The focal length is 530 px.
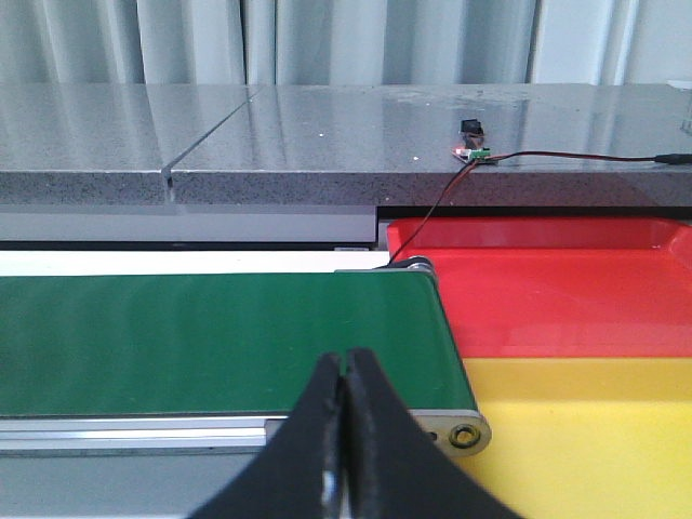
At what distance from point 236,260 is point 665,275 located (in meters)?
0.446

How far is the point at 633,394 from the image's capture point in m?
0.367

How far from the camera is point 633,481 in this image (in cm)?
31.1

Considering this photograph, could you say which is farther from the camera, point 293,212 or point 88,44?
point 88,44

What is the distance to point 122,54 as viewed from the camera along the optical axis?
3.960 ft

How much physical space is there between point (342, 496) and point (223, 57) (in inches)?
48.11

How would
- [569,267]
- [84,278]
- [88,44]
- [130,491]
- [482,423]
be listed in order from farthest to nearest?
[88,44], [569,267], [84,278], [130,491], [482,423]

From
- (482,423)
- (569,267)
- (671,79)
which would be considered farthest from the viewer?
(671,79)

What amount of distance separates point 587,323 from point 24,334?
1.410 feet

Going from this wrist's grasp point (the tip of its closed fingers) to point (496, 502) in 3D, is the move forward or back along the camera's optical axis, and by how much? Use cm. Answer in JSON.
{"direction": "back", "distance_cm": 5.3}

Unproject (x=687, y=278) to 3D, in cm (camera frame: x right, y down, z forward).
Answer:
(34.3, 3.1, 53.4)

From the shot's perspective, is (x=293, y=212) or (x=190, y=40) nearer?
(x=293, y=212)

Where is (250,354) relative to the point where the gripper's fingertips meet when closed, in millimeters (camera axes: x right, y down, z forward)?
(-58, 32, 200)

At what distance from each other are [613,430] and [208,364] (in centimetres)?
25.9

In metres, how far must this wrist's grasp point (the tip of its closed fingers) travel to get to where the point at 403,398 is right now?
0.172

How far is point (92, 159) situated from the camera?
0.600 metres

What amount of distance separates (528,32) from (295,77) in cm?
52.0

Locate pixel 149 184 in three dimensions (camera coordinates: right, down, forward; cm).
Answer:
(-20.2, -6.6, 56.1)

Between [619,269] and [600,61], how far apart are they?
76.2 cm

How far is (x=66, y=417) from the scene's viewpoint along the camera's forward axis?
273 mm

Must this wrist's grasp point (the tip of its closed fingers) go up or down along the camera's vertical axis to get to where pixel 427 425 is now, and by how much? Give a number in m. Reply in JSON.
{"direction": "down", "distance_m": 0.058}

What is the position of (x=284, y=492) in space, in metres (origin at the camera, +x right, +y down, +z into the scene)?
(-0.007, 0.030, 0.066)

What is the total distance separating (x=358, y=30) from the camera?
1.197 meters

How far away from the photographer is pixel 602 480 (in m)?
0.312

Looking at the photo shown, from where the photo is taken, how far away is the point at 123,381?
297mm

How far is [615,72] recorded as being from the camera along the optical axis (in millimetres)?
1133
